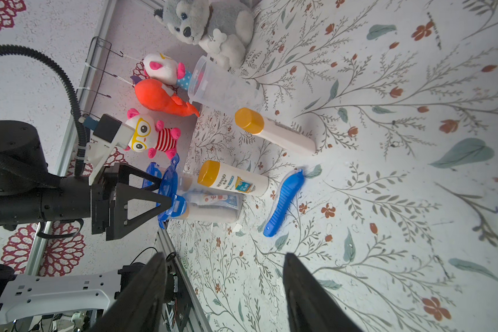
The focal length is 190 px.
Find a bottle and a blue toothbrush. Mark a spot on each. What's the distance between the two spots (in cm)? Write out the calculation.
Bottle: at (252, 123), depth ≈ 21.8 cm
Blue toothbrush: at (293, 181), depth ≈ 27.5 cm
Gap across the image ≈ 9.5 cm
Depth gap = 27.5 - 21.8 = 5.7 cm
Straight-line distance = √(gap across the image² + depth gap²) = √(9.5² + 5.7²) = 11.1 cm
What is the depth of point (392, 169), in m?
0.195
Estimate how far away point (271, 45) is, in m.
0.431
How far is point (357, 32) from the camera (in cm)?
26.3
